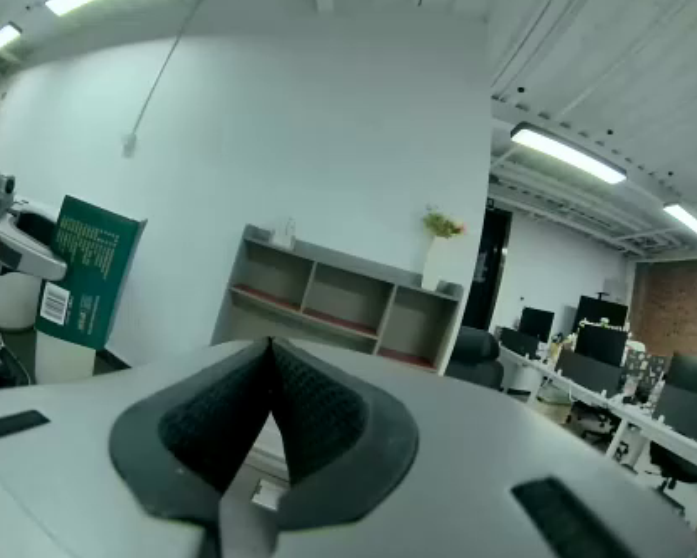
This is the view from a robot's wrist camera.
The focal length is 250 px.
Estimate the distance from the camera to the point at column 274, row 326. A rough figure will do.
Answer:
Approximately 1115 millimeters.
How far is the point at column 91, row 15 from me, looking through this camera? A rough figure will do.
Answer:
Approximately 699 millimeters.
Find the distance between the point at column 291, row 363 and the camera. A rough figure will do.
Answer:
Approximately 102 millimeters.
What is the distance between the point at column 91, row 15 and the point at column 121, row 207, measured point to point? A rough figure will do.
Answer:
Approximately 2200 millimeters.
